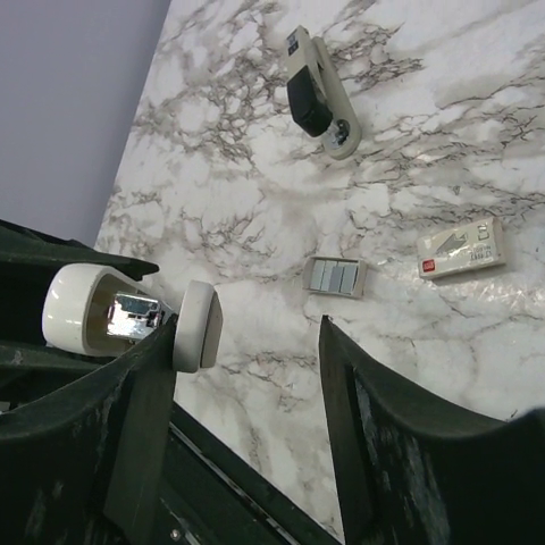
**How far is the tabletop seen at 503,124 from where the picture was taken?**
12.1 in

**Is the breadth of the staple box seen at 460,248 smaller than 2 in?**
yes

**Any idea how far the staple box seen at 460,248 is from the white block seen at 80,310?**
9.8 in

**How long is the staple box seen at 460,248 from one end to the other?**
2.2 in

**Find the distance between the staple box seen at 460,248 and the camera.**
11.6 in

